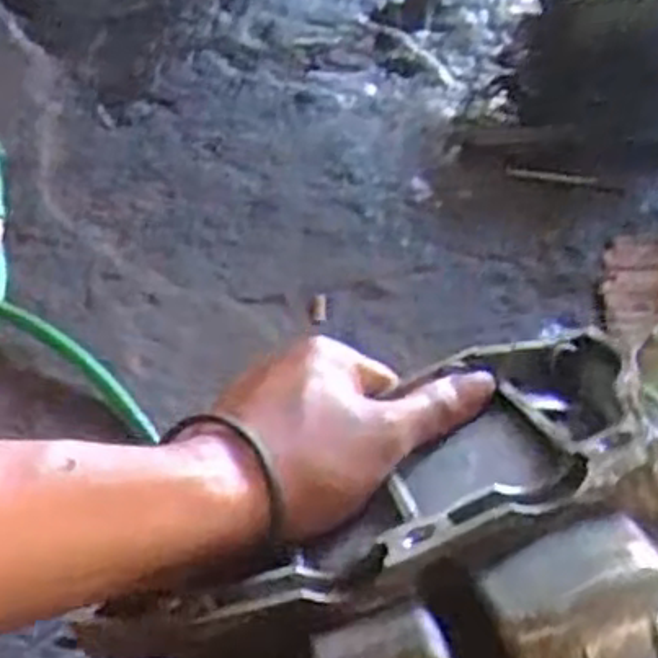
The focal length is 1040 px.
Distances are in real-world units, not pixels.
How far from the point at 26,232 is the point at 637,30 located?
26.85 inches

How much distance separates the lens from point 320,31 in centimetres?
129.4

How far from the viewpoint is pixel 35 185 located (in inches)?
44.65

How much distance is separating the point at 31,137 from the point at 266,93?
0.884 feet

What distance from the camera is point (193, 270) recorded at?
0.996 meters

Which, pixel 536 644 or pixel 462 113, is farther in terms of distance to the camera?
pixel 462 113

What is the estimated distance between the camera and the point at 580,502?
33.4 centimetres

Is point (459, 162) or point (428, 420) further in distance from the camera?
point (459, 162)

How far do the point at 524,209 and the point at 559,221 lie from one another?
36 mm

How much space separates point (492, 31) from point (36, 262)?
670 millimetres

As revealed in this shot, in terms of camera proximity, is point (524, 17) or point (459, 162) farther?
point (524, 17)

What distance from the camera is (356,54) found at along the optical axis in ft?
4.171

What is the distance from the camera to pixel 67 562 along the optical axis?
34.4 cm

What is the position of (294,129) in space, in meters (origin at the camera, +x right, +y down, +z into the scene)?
(-0.037, -0.217, 1.136)

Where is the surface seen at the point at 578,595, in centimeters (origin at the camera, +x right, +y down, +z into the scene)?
(7.2, 7.7, 29.9)

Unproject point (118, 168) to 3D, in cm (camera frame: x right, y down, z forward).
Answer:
(-22.5, -17.1, 112.5)

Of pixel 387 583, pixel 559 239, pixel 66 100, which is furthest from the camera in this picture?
pixel 66 100

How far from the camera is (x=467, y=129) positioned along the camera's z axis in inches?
45.49

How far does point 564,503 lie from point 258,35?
1.083 metres

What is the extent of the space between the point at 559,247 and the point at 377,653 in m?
0.726

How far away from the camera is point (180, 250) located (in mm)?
1019

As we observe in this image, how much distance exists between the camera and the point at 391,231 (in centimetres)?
102.7

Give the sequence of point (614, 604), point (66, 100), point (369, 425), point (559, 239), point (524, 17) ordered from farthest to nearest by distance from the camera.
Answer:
1. point (524, 17)
2. point (66, 100)
3. point (559, 239)
4. point (369, 425)
5. point (614, 604)
